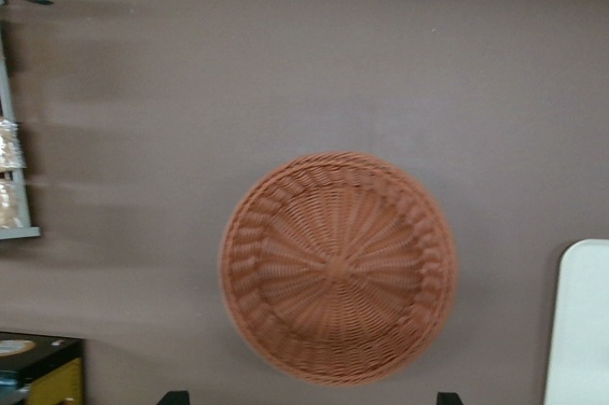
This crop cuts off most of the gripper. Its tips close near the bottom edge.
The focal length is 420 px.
As far as I can tell, the round reddish-brown wicker basket located at (338, 261) is 56.0 cm from the camera.
